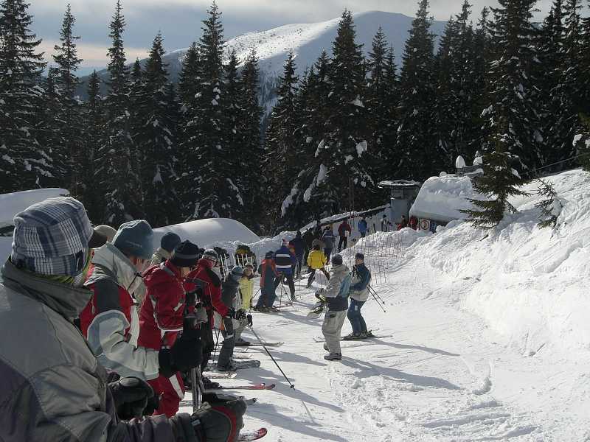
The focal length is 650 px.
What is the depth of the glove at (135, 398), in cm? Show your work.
Edges: (112, 398), (154, 398)
Physical size: about 14.1 cm
Size in pixels = 154 - 112 = 42 px
Depth = focal length * physical size / size in pixels = 650 * 14.1 / 42 = 218.2 cm
